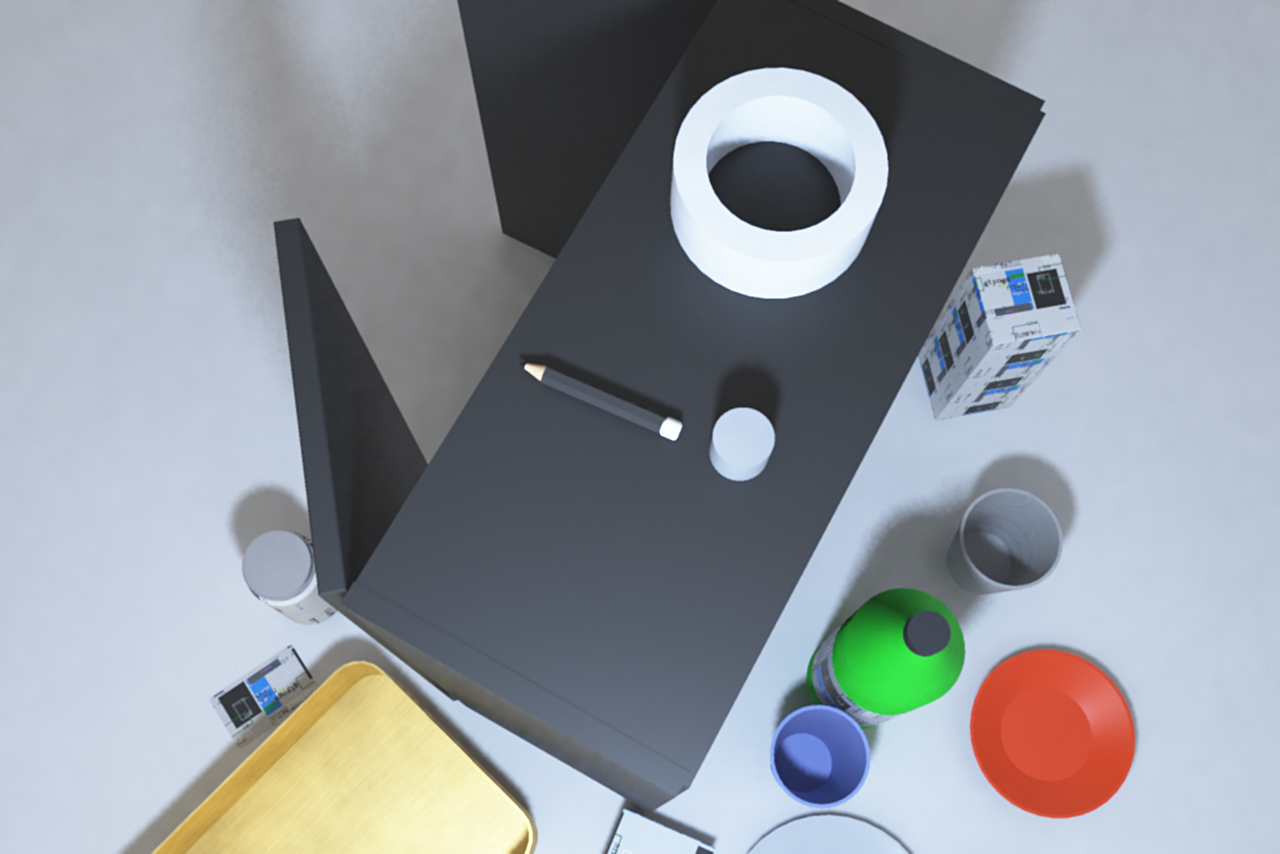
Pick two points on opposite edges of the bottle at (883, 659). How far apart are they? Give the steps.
Actual size ≈ 8.3 cm
Endpoints: (847, 619), (925, 704)
Size in the image = sqrt((925 - 847)^2 + (704 - 619)^2) = 115 px
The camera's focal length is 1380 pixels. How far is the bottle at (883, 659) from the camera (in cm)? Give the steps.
Distance from the camera = focal length * actual size / size in the image = 1380 * 8.3 / 115 = 99.6 cm
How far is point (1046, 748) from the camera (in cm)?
122.9
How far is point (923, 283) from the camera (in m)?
0.732
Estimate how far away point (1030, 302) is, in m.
1.122
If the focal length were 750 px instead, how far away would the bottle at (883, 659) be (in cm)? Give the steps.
Distance from the camera = focal length * actual size / size in the image = 750 * 8.3 / 115 = 54.1 cm
